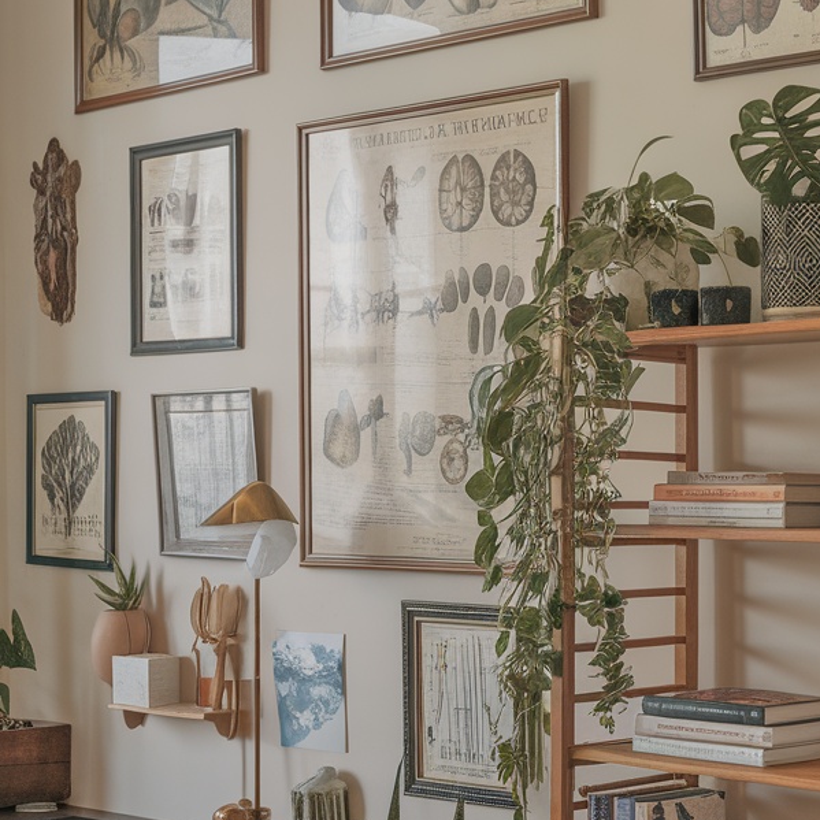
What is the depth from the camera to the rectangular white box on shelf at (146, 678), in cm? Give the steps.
Edges: (112, 681), (180, 681)
Real size across the line of sight ≈ 13.9 cm
Apparent size = 180 − 112 = 68 px
Focal length ≈ 1740 px
Depth = focal length × real size ÷ apparent size = 1740 × 13.9 ÷ 68 = 355.7 cm
